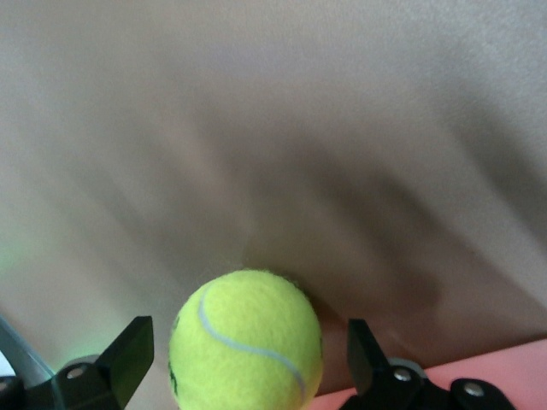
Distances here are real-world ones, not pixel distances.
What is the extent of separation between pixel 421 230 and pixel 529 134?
0.156ft

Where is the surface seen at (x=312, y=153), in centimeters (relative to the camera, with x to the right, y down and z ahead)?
(1.5, -2.2, 13.5)

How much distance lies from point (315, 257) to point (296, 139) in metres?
0.055

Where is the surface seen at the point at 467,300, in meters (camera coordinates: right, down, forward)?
(0.078, 0.038, 0.134)

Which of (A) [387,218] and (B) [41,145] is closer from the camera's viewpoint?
(A) [387,218]

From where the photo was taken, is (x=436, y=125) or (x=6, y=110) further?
(x=6, y=110)

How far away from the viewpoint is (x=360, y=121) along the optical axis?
124 mm

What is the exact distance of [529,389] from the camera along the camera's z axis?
4.68 inches

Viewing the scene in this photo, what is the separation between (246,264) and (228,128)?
6.9 centimetres

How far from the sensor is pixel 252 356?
117 mm

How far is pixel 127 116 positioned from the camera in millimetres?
162

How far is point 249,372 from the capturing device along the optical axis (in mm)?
115

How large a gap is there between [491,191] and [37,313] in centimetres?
32.4

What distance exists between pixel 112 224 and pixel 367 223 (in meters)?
0.147

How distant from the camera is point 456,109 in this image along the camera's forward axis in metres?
0.111

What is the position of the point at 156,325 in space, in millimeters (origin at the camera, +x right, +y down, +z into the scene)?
(-78, 79, 216)

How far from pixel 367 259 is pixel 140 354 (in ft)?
0.339

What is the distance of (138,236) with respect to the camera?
19.1 cm

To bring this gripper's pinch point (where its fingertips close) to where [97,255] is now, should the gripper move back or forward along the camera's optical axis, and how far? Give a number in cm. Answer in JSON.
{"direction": "forward", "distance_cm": 4.8}

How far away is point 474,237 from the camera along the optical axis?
124 millimetres

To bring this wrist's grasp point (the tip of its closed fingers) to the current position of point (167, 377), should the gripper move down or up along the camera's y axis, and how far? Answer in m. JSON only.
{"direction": "down", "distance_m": 0.063}

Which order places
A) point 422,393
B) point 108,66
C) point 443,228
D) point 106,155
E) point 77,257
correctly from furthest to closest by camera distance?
point 77,257 > point 106,155 > point 108,66 > point 443,228 > point 422,393

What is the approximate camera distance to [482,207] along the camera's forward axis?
0.119 metres

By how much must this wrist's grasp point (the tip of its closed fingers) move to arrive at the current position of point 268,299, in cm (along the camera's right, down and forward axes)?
(0.8, -2.3, -3.3)

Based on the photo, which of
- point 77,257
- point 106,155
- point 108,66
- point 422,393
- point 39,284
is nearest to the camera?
point 422,393

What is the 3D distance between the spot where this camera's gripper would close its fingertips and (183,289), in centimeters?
5.4
